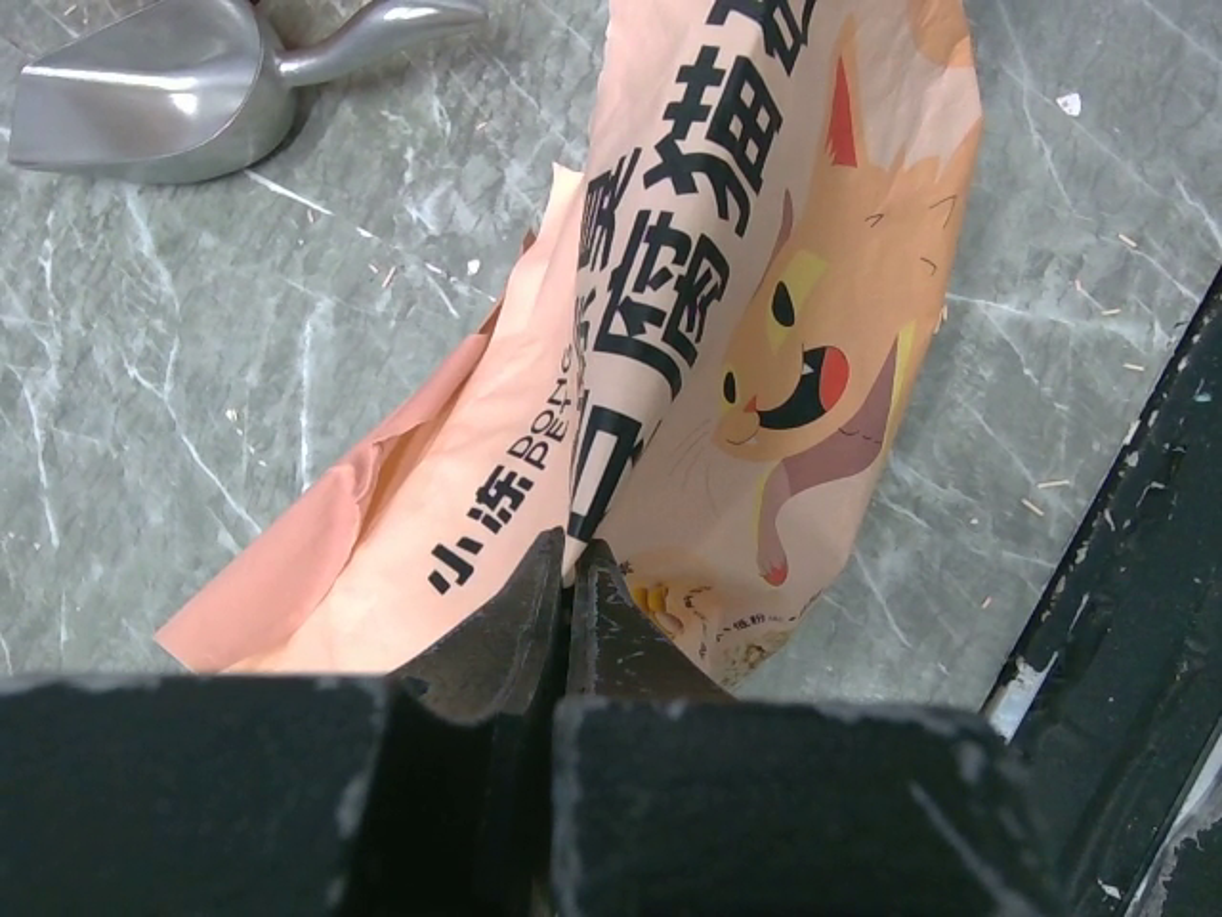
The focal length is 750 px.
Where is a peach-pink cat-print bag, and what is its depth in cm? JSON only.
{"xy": [728, 153], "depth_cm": 12.8}
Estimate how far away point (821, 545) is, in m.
0.206
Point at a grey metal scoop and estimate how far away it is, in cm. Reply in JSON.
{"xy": [176, 94], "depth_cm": 35.6}
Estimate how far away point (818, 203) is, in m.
0.174
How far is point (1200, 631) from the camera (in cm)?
24.5
